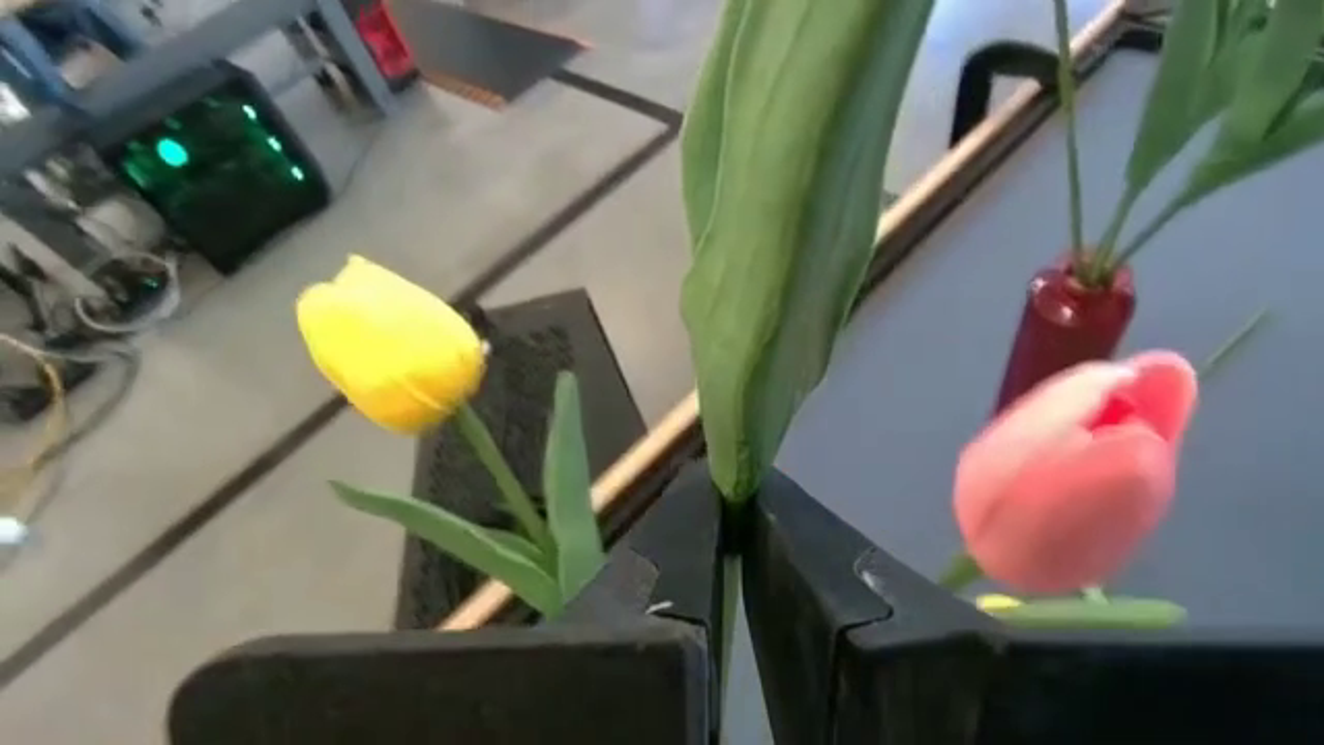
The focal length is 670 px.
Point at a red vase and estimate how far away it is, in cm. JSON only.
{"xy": [1078, 317], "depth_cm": 34.4}
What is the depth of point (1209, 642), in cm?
3.5
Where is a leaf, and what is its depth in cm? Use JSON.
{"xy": [567, 483], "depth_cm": 20.2}
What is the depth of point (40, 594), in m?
1.629
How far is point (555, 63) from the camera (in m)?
2.537
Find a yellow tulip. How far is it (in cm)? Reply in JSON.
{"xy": [394, 342], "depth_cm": 16.5}
